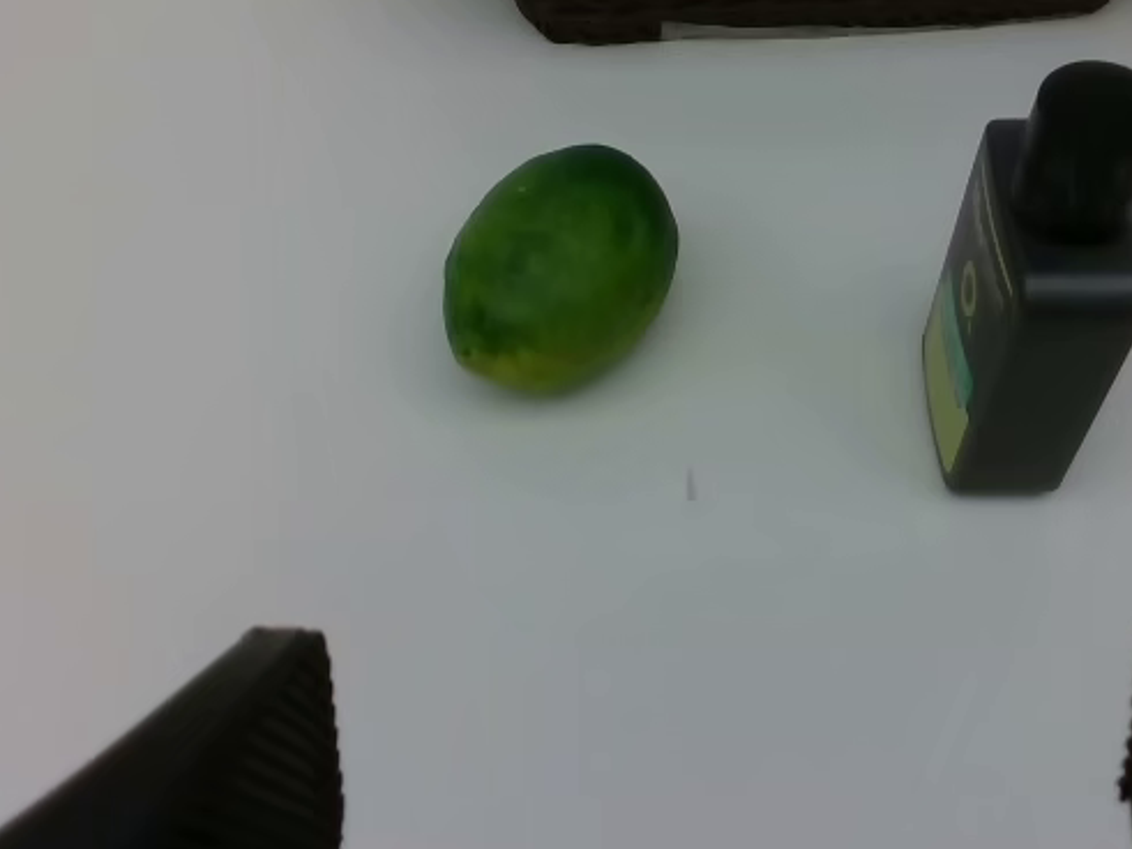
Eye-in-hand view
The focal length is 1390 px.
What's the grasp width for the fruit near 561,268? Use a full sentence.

For the fruit near 561,268, the width is 0.063 m.

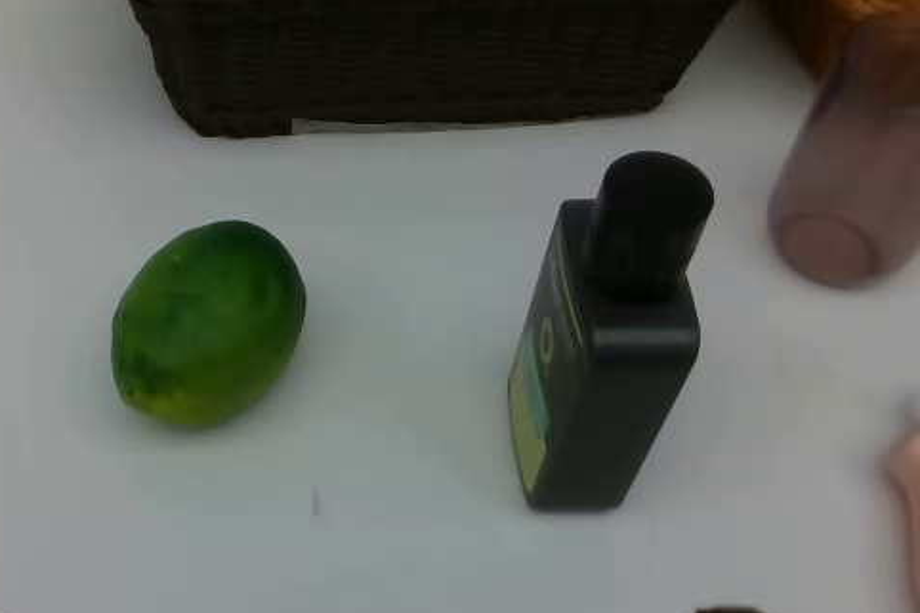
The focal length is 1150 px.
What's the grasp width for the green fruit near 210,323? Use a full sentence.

For the green fruit near 210,323, the width is 0.063 m.

